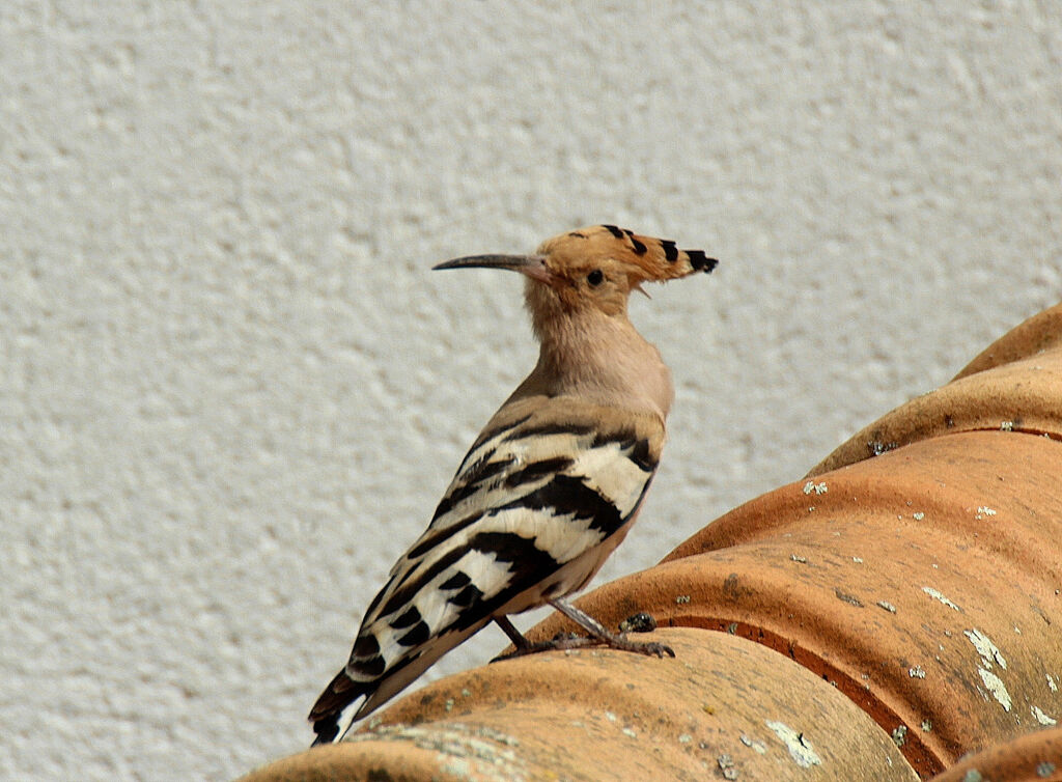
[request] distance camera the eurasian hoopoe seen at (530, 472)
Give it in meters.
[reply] 0.749 meters.
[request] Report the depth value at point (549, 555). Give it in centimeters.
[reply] 73.3 centimeters.
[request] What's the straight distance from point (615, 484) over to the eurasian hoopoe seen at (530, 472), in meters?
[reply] 0.035 meters.
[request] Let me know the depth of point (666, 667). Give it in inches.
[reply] 24.7 inches.
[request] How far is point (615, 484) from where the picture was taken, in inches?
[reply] 29.6 inches.
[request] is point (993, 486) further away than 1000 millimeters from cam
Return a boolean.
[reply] False
